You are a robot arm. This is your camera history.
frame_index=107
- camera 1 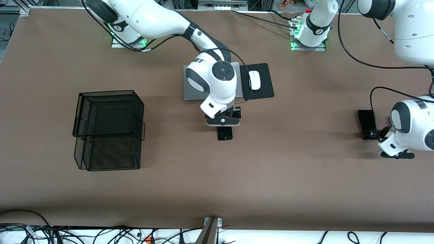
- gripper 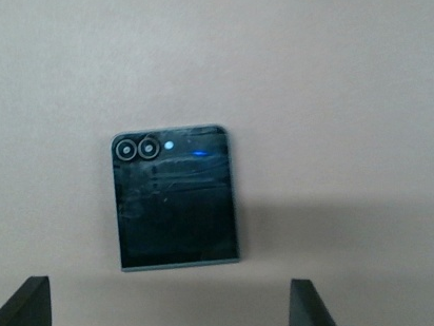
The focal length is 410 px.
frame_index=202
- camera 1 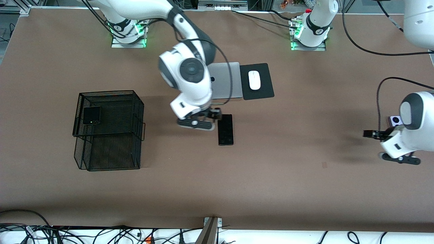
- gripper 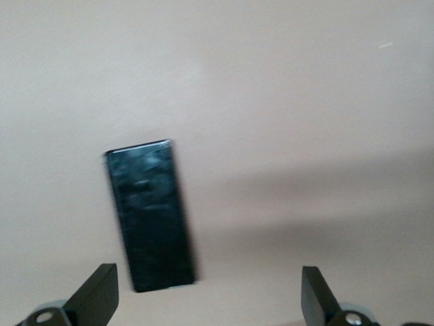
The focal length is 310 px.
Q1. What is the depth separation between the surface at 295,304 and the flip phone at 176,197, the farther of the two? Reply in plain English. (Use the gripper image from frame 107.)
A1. The flip phone at 176,197 sits deeper in the scene than the surface at 295,304, by 0.100 meters.

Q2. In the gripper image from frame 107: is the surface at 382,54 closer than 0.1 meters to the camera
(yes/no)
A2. no

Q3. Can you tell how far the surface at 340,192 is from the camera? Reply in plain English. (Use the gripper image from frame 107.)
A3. Looking through the camera, the surface at 340,192 is about 0.258 meters away.

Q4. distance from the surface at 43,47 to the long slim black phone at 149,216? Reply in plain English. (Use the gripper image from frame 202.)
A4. Measured in 3D, the distance from the surface at 43,47 to the long slim black phone at 149,216 is 0.210 meters.

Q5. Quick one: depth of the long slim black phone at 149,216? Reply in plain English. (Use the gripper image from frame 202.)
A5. The distance between the lens and the long slim black phone at 149,216 is 0.337 meters.

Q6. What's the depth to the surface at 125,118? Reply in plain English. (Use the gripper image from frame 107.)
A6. The image puts the surface at 125,118 at a depth of 0.252 meters.

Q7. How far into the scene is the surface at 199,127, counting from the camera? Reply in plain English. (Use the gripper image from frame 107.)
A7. The range from the camera to the surface at 199,127 is 0.245 meters.

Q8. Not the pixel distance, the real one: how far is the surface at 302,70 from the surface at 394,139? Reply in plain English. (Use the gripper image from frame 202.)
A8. The estimated distance from the surface at 394,139 to the surface at 302,70 is 0.120 meters.

